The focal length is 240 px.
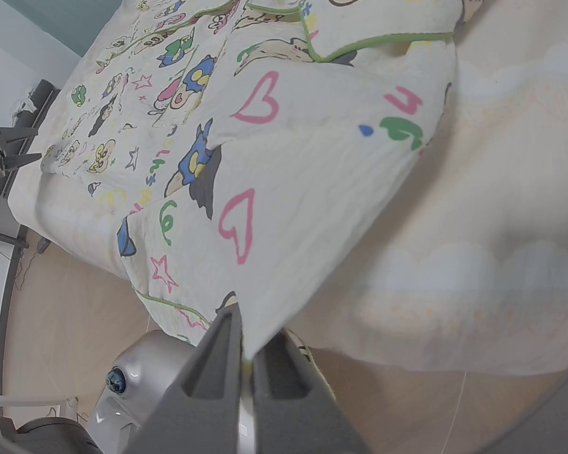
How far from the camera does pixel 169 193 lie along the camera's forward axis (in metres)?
0.13

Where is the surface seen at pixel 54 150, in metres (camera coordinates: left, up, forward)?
(0.417, 0.123, 0.301)

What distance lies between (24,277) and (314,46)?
7.954 feet

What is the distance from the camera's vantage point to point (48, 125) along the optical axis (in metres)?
0.47

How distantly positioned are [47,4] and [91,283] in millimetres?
2321

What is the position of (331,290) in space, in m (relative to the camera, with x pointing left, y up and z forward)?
(-0.018, -0.024, 0.092)

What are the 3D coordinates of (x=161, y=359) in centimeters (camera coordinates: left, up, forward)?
(17.6, -21.1, 32.3)

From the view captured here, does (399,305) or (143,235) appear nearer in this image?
(399,305)

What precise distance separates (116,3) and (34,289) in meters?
2.26

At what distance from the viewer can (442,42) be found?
0.07 m

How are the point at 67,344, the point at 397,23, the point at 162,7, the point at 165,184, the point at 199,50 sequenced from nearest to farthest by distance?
the point at 397,23
the point at 165,184
the point at 199,50
the point at 162,7
the point at 67,344

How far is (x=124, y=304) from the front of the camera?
2.426 feet

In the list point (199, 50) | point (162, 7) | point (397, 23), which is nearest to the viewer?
point (397, 23)

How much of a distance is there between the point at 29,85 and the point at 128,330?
2487mm

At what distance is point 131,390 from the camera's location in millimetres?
310

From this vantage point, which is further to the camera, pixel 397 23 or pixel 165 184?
pixel 165 184

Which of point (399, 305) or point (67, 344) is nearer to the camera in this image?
point (399, 305)

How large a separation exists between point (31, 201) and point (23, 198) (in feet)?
0.47

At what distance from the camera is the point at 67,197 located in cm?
21.6

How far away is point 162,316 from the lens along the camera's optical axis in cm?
14.4

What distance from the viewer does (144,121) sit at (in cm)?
16.2

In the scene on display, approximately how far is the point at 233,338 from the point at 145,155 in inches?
5.49

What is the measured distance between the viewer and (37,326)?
0.99 meters
